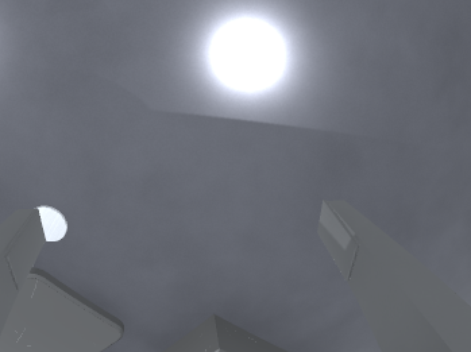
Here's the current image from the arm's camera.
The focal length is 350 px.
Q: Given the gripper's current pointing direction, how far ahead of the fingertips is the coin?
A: 1.5 inches
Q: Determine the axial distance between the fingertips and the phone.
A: 1.2 inches
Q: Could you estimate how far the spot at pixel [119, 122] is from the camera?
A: 6.0 inches
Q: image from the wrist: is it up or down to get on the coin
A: down
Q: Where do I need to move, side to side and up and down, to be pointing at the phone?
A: 3.3 inches to the left and 4.2 inches down
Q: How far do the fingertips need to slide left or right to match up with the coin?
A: 2.5 inches to the left
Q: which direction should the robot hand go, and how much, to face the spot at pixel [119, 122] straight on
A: 1.0 inches to the left and 1.0 inches up
